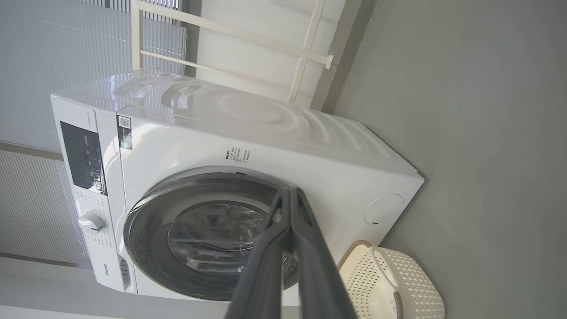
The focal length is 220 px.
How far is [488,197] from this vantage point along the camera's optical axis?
14.72 inches

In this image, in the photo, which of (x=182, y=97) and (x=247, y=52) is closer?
(x=182, y=97)

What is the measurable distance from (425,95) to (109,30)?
121.7 centimetres

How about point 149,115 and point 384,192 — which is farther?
point 384,192

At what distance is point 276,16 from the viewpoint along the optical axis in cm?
98.0

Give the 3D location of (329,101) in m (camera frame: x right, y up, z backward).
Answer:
(0.240, 0.288, -1.101)

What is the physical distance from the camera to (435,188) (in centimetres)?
48.4

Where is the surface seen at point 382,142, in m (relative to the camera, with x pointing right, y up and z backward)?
(0.273, 0.042, -0.590)

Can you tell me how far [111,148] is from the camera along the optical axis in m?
0.383

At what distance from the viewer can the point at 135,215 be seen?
412mm

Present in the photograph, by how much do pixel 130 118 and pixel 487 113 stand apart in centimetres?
65.0

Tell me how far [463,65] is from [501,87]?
11.3 cm

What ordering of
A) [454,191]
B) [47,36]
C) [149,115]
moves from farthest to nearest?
[47,36], [454,191], [149,115]

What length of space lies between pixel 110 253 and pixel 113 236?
0.221ft

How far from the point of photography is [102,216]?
0.467 metres

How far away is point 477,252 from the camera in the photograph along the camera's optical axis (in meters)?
0.374

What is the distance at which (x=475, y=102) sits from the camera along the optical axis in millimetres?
427

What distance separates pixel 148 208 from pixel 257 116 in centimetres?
28.9

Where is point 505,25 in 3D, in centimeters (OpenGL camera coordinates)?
(42.6, 25.2, -38.4)

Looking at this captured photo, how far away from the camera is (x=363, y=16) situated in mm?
932

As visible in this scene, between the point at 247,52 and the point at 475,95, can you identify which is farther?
the point at 247,52

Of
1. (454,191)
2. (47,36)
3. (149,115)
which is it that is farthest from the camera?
(47,36)

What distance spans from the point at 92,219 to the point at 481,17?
37.15 inches
